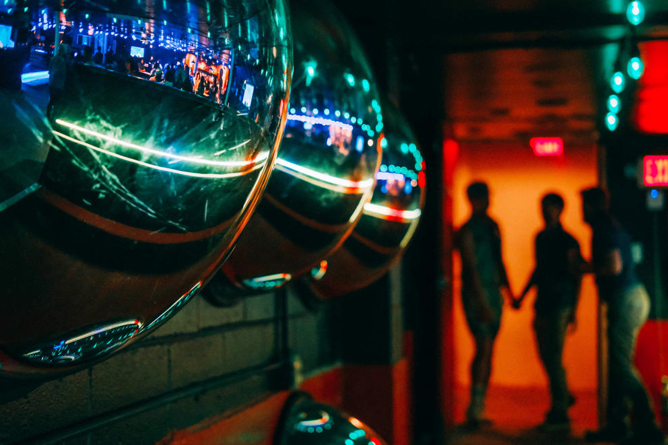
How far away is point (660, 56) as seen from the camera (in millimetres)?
3227

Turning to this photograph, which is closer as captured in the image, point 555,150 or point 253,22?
point 253,22

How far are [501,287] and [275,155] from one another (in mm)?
5007

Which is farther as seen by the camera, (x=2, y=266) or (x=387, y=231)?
(x=387, y=231)

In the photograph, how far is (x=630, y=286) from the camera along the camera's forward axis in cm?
447

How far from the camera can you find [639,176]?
655 cm

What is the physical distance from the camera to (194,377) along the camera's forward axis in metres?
1.48

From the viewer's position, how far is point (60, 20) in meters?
0.32

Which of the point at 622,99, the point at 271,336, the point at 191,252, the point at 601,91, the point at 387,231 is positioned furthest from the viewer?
the point at 622,99

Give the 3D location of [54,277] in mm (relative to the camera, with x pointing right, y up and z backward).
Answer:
(-130, -25, -342)

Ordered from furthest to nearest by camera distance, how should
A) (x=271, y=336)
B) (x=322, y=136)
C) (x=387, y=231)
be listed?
(x=271, y=336) → (x=387, y=231) → (x=322, y=136)

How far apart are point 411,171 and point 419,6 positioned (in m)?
1.01

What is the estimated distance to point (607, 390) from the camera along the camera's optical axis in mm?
5363

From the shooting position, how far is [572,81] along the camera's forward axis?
3.61 meters

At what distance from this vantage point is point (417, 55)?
272 centimetres

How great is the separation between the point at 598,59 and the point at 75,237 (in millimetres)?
2960

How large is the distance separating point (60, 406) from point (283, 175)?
558 millimetres

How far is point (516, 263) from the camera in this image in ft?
24.8

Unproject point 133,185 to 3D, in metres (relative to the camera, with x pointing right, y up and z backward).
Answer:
(-0.09, 0.02, -0.35)

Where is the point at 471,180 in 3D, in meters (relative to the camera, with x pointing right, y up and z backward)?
(1.43, 0.44, -7.62)

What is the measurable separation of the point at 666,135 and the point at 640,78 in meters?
3.26

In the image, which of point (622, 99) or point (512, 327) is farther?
point (512, 327)

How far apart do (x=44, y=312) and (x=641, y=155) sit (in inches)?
282
